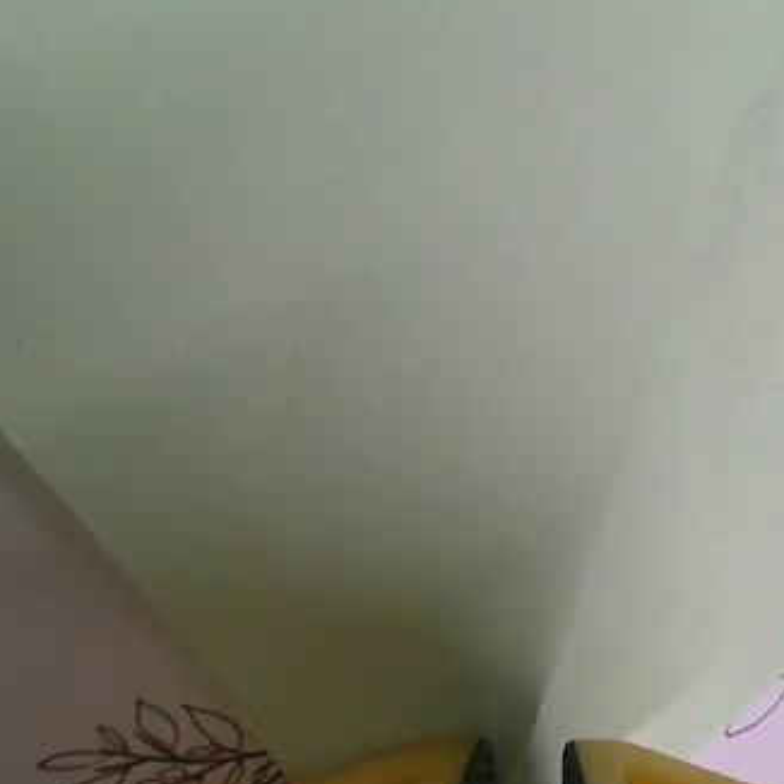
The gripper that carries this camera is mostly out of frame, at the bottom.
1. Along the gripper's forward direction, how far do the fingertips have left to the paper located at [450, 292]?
7 mm.
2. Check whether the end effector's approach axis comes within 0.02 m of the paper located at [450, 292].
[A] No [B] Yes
A
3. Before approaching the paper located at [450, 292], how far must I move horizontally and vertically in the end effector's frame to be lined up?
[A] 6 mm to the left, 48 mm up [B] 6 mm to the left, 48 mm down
A
